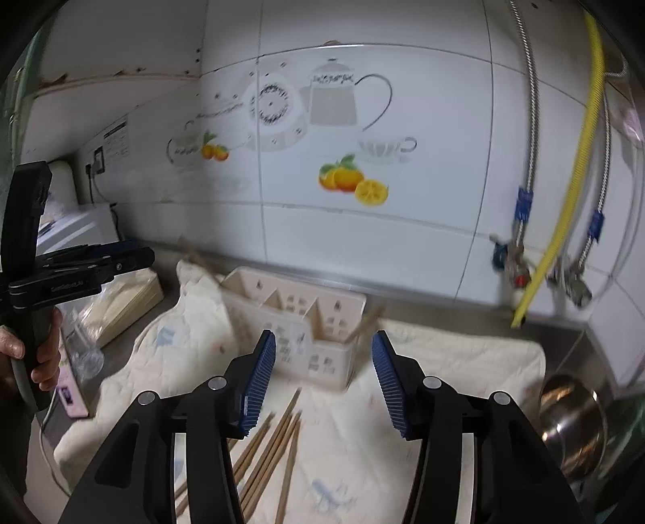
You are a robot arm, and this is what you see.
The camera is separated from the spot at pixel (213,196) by 411 mm.
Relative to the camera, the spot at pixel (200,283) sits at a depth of 463 mm.
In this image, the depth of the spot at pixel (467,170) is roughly 260 mm.
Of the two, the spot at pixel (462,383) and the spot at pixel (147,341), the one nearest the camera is the spot at pixel (462,383).
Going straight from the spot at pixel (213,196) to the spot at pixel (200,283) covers 177 mm.
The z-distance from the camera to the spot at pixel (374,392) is 336 mm.
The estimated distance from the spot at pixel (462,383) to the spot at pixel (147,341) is 568 mm.
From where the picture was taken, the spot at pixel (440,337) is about 357 mm away.
